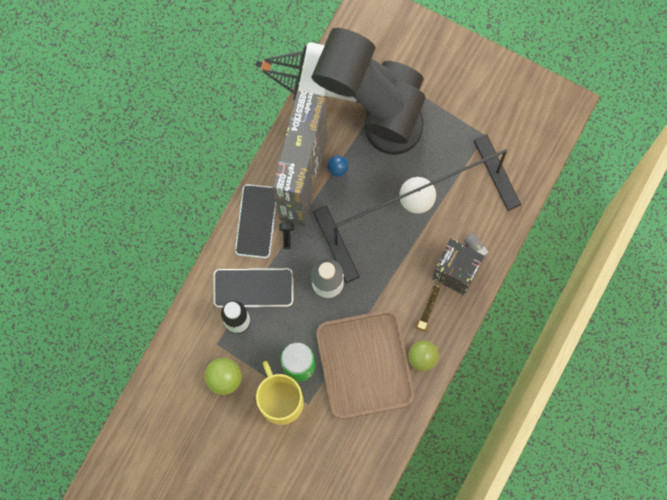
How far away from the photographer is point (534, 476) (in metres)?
3.882

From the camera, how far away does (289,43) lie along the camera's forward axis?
13.449 feet

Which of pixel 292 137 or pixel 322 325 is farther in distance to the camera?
pixel 322 325

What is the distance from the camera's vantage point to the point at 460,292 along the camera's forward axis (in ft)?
10.328

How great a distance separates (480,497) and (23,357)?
1.489 metres

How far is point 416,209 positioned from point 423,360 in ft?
0.964

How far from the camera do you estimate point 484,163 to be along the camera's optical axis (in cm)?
320.1

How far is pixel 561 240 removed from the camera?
3.993 m

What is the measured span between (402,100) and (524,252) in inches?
40.54

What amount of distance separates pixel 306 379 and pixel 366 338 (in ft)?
0.471

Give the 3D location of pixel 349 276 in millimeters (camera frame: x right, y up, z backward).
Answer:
(32, -52, -3154)

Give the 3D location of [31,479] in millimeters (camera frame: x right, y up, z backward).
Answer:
(-740, -563, -3893)

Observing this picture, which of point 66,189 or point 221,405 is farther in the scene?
point 66,189

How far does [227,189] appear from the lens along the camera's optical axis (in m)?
4.027

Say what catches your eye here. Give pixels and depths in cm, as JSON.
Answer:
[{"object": "battery", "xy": [475, 244], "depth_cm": 315.0}, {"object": "bolt", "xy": [428, 310], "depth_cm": 313.2}]

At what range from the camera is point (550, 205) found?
4011 mm

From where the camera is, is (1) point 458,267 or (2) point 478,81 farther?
(2) point 478,81

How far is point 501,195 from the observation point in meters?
3.183
